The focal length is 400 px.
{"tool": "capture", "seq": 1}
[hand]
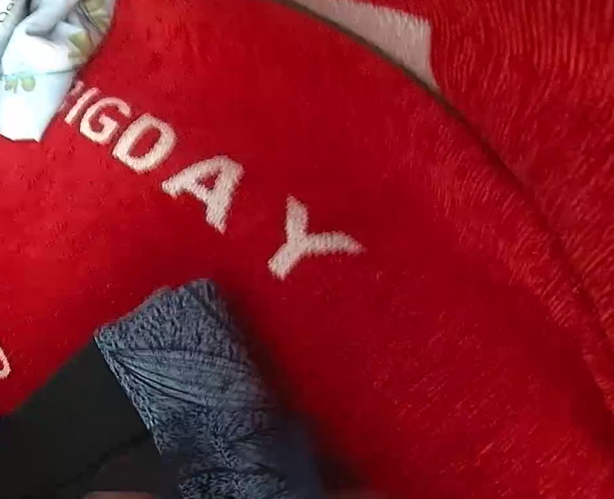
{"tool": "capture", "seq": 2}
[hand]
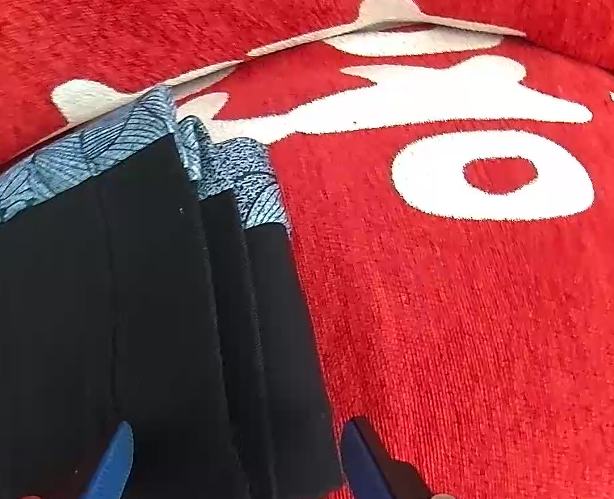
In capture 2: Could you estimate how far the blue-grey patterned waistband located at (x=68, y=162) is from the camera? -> Roughly 0.164 m
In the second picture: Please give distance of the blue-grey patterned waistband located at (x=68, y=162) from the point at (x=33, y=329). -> Roughly 0.080 m
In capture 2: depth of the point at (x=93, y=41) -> Roughly 0.186 m
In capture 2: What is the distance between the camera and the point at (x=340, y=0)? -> Roughly 0.204 m
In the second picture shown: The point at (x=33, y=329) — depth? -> Roughly 0.137 m
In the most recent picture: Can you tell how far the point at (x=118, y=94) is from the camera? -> Roughly 0.226 m
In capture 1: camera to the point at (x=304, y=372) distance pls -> Roughly 0.116 m
